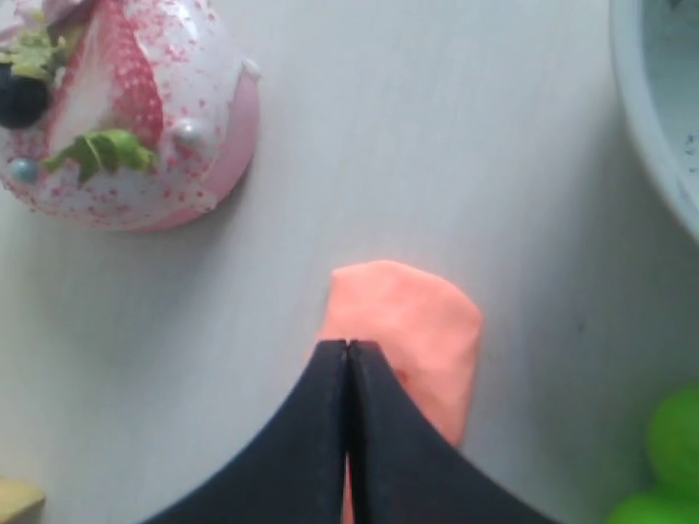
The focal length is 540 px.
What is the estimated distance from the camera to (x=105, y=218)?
0.419 ft

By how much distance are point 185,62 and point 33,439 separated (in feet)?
0.394

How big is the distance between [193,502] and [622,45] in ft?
0.318

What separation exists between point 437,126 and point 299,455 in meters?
0.104

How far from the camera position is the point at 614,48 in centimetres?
9.6

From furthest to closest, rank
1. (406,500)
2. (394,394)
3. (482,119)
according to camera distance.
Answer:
(482,119), (394,394), (406,500)

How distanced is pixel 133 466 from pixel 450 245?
0.361 feet

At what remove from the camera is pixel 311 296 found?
0.498 ft

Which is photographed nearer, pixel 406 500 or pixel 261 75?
pixel 406 500

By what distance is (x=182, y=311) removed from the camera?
0.156 meters

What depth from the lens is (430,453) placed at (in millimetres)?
75

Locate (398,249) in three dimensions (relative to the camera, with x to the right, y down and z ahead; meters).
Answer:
(0.014, 0.003, 0.150)

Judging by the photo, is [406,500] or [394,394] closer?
[406,500]

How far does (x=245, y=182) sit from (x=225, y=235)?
16 mm

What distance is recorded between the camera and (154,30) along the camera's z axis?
0.119 m

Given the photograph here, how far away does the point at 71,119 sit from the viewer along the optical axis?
0.365ft

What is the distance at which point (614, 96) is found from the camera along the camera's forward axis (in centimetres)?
14.5

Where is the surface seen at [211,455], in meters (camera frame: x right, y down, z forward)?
(-0.038, 0.061, 0.153)

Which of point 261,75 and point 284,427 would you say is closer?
point 284,427

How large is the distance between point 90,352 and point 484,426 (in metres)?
0.114

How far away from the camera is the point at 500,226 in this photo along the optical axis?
0.147 meters

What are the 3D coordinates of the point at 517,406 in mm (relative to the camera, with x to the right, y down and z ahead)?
(45, 45, 143)

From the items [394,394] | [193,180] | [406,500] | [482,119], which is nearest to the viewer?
[406,500]
